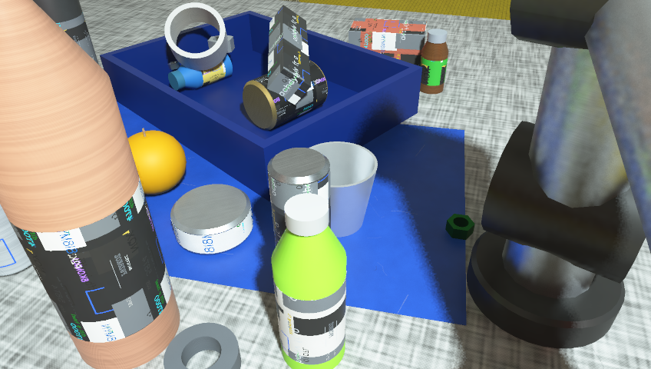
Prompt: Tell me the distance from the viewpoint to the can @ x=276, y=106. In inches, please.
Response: roughly 26.4 in

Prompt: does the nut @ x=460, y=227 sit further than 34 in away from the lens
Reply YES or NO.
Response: NO

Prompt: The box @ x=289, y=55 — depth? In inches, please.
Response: roughly 26.7 in

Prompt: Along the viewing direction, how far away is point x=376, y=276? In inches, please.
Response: roughly 19.1 in

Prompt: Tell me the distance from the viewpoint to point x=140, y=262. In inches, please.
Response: roughly 14.3 in

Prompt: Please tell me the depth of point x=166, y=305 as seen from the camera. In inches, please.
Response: roughly 16.2 in

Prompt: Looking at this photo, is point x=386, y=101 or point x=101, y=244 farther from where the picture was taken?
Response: point x=386, y=101

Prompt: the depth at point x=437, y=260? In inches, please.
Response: roughly 19.7 in

